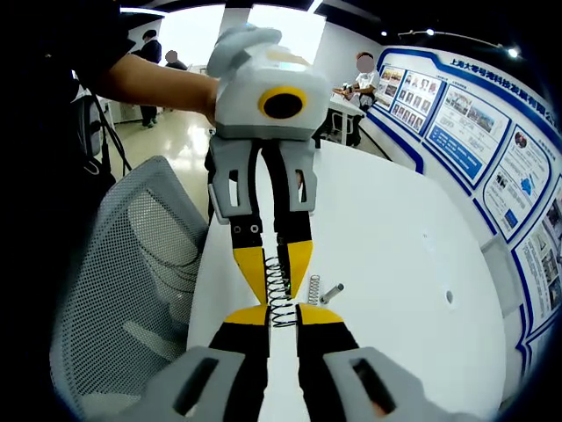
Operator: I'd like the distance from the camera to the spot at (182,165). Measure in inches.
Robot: ~64.9 inches
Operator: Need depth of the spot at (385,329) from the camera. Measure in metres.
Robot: ~0.251 metres
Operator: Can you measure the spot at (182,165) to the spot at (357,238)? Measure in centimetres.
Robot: ~184.3 centimetres
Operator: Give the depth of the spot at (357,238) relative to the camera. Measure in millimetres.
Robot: ~388 millimetres
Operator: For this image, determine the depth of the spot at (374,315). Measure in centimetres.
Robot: ~26.9 centimetres
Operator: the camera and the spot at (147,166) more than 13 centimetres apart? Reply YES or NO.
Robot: YES
